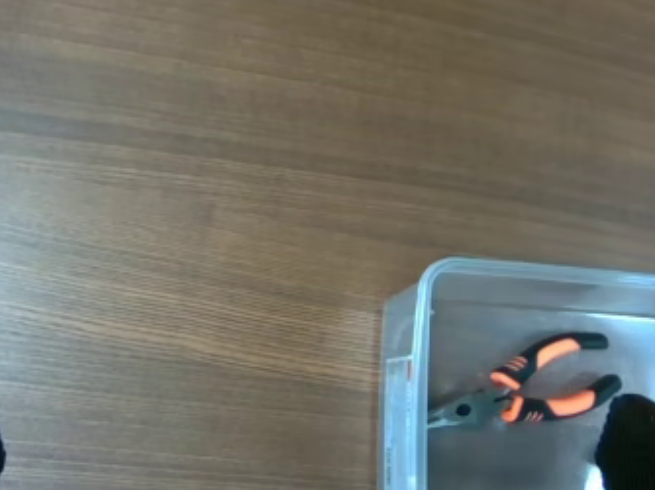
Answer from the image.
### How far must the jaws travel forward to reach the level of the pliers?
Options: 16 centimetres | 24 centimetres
24 centimetres

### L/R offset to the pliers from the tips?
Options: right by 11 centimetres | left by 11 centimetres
right by 11 centimetres

